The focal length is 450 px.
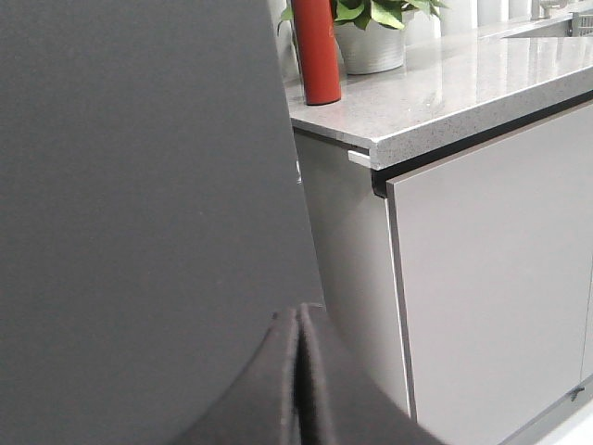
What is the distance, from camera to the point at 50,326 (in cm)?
39.2

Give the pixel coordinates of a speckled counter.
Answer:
(463, 83)

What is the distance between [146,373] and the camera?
1.480 ft

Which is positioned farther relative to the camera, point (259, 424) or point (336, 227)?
point (336, 227)

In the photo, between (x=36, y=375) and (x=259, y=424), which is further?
(x=36, y=375)

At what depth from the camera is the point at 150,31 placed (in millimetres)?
382

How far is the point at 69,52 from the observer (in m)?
0.35

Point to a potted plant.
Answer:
[371,28]

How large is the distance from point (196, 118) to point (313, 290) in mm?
249

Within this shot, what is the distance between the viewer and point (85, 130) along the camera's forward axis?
0.37 meters

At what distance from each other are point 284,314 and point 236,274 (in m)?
0.38

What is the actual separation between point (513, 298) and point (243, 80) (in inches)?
27.59

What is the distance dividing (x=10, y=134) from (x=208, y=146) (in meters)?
0.16

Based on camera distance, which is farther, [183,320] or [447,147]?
[447,147]

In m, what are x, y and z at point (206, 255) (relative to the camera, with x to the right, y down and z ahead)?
(-0.095, 0.043, 0.459)

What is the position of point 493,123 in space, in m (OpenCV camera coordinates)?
(0.296, -0.136, 0.699)

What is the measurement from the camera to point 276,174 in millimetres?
480

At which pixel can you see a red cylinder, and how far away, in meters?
[317,51], 0.821 meters

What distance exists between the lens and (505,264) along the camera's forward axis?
0.83 meters

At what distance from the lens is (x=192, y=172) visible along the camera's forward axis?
0.43 meters
